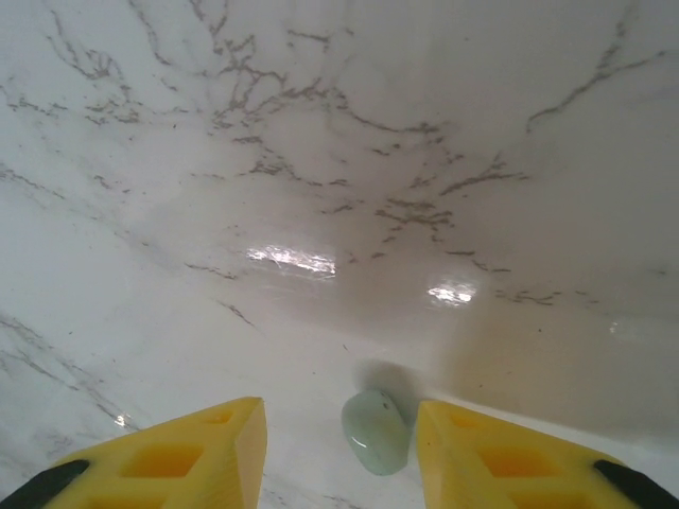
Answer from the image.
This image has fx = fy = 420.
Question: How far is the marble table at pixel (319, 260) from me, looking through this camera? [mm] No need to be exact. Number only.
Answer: 96

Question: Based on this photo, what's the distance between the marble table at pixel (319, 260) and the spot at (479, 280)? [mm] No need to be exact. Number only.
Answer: 35

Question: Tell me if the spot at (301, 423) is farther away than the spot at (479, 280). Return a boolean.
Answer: true

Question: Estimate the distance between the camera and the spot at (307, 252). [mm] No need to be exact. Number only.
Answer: 96

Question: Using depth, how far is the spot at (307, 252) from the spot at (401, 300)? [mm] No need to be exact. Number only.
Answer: 24

